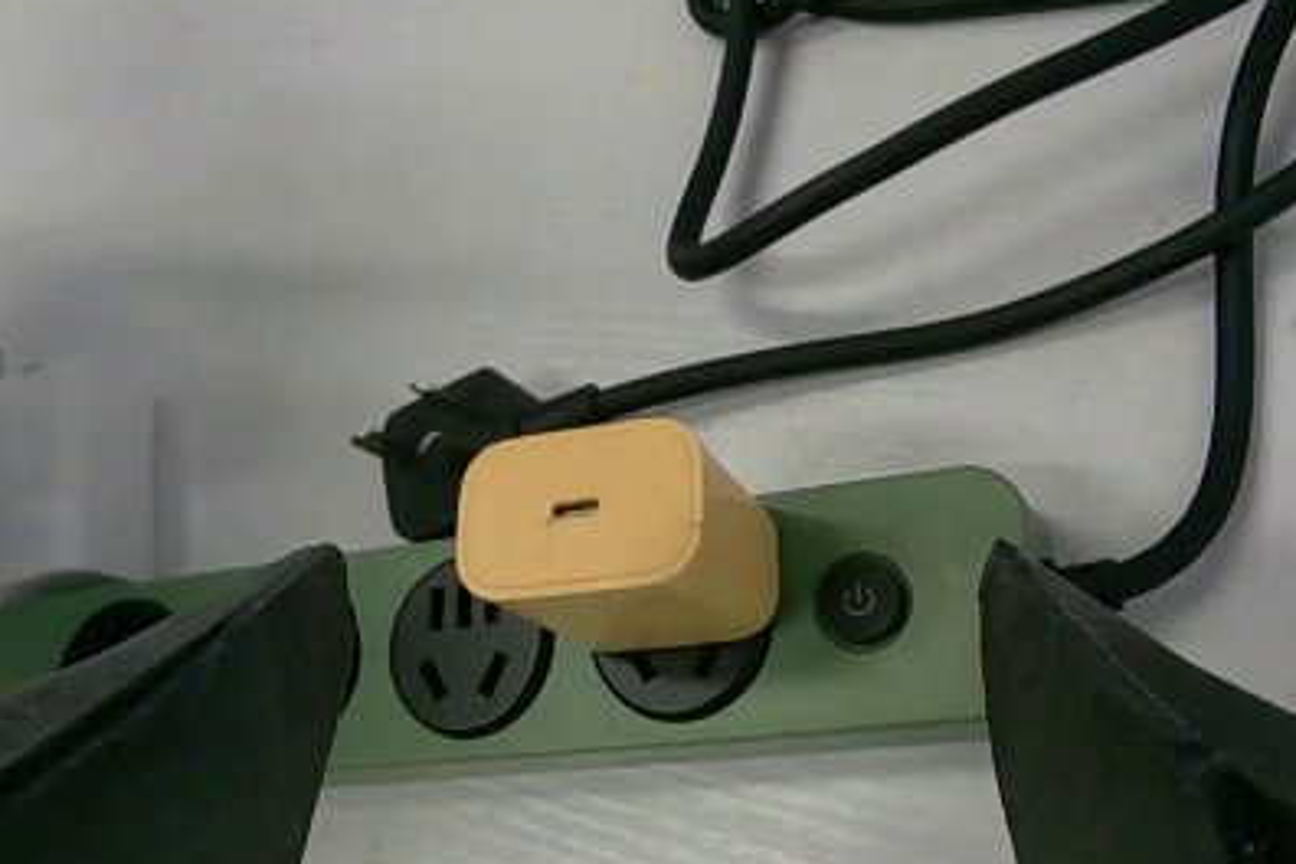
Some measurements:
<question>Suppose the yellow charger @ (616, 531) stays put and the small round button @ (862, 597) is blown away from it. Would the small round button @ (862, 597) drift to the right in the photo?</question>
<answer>yes</answer>
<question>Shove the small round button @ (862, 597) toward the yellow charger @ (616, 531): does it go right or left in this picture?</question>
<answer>left</answer>
